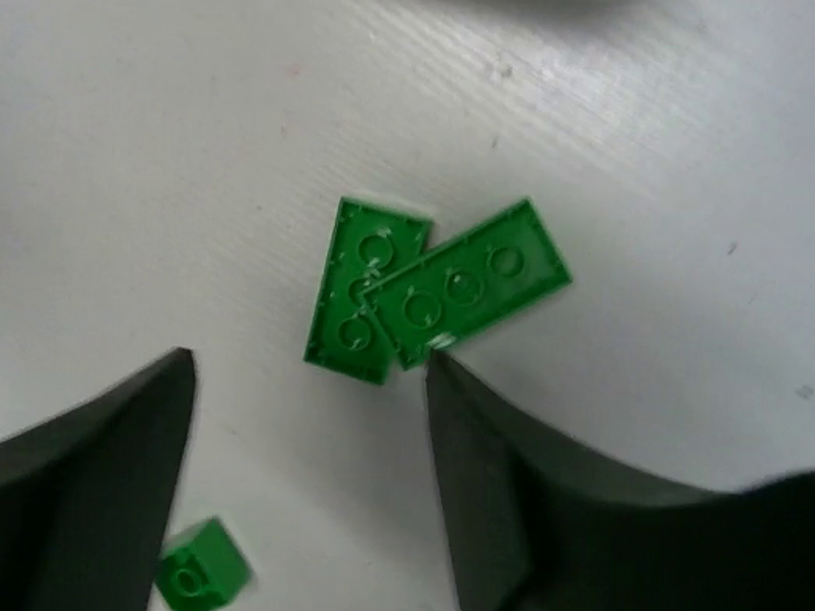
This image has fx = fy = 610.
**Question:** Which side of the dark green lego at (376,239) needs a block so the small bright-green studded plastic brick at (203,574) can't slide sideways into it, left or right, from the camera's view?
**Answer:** Left.

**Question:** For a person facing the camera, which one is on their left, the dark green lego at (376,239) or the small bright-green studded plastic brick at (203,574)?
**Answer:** The dark green lego.

